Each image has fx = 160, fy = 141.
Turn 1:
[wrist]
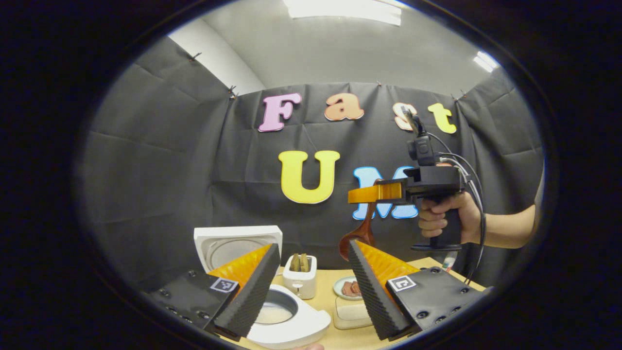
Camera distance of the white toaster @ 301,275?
Approx. 0.494 m.
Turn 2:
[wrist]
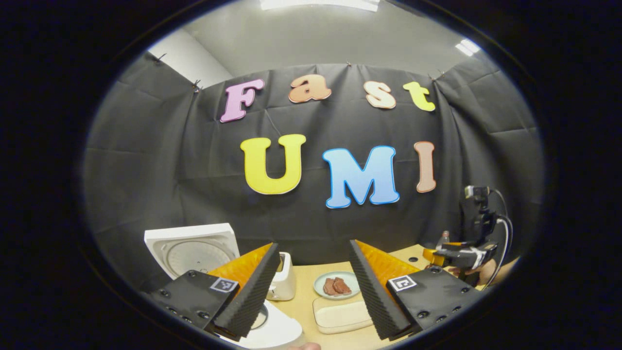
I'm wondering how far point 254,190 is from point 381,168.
Approx. 0.649 m.
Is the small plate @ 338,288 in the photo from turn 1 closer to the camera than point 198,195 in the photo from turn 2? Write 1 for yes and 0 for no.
1
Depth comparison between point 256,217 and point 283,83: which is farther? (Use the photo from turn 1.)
Point 283,83.
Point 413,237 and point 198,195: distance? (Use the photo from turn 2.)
Approx. 1.361 m.
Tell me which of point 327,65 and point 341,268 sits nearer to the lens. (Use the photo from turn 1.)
Point 341,268.
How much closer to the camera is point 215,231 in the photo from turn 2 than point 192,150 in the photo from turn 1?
0.453 m.
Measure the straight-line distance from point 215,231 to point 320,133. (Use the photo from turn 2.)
Approx. 0.666 m.
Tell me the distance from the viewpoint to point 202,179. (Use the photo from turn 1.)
Approx. 0.837 m.
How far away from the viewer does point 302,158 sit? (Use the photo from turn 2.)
Approx. 0.758 m.
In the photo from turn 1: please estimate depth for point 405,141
Approx. 0.789 m.
